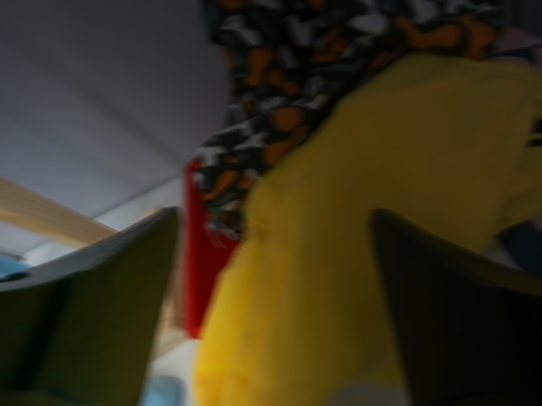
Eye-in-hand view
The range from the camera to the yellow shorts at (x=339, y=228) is 235 millimeters.
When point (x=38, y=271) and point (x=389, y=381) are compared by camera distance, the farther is point (x=389, y=381).
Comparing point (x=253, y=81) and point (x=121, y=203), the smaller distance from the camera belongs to point (x=253, y=81).
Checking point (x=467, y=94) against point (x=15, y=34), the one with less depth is point (x=467, y=94).
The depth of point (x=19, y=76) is 489 millimeters.
